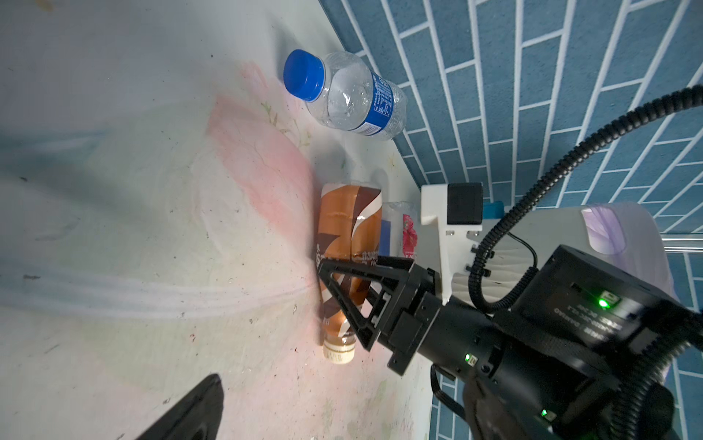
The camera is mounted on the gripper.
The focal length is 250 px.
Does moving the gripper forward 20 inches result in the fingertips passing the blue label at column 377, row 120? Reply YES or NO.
YES.
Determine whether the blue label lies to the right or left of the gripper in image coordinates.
right
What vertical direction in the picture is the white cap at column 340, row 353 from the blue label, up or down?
down
